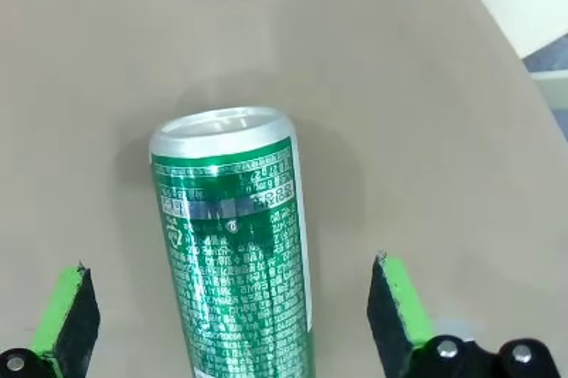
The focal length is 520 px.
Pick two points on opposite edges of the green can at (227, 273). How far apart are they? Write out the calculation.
Physical size ~ 5.2 cm
Endpoints: (172, 279), (308, 265)
Size in the image = sqrt((308 - 172)**2 + (279 - 265)**2) = 137 px
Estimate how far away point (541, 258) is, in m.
0.212
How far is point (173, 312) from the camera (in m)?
0.237
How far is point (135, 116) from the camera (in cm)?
21.9
